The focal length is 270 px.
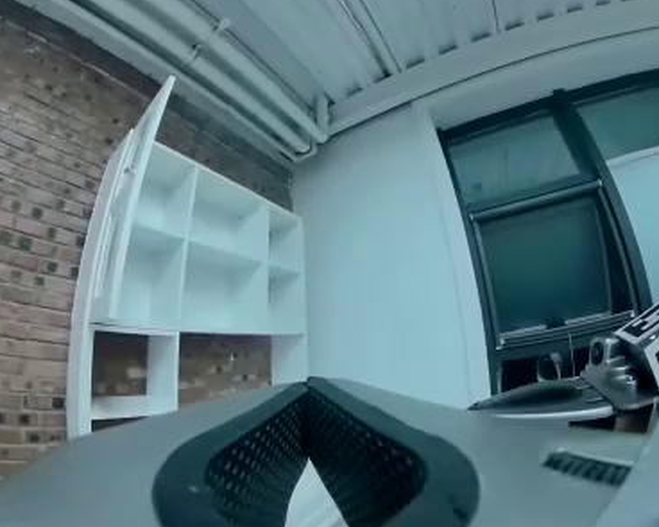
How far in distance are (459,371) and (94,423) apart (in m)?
1.52

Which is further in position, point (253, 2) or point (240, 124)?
point (240, 124)

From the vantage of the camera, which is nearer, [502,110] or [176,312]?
[176,312]

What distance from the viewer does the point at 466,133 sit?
176.6 cm

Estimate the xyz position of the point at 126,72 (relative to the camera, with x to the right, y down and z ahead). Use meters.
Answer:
(-1.032, -0.968, 0.967)

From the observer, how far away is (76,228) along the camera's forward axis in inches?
30.29

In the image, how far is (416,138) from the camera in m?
1.60

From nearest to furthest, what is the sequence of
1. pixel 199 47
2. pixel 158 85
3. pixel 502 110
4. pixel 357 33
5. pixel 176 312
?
pixel 176 312, pixel 199 47, pixel 158 85, pixel 357 33, pixel 502 110

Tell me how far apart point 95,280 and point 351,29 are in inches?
71.99

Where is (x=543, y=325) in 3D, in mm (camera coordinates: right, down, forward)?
(1296, 390, 1407)

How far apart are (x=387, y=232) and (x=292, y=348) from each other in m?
0.85

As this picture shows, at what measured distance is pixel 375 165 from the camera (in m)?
1.72

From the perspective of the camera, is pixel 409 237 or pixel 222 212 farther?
pixel 409 237

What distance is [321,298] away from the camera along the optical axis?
1707 millimetres

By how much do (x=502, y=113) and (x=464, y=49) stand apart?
537 mm

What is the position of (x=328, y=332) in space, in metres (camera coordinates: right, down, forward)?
(-0.003, 0.421, 1.626)

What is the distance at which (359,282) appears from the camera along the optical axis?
5.235ft

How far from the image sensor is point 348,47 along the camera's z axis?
1438 millimetres

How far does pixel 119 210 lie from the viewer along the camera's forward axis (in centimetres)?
54.5

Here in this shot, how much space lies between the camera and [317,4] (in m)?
1.14

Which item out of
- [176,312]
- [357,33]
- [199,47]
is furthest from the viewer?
[357,33]

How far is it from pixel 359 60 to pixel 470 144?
100.5 centimetres

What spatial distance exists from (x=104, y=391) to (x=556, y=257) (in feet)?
7.69
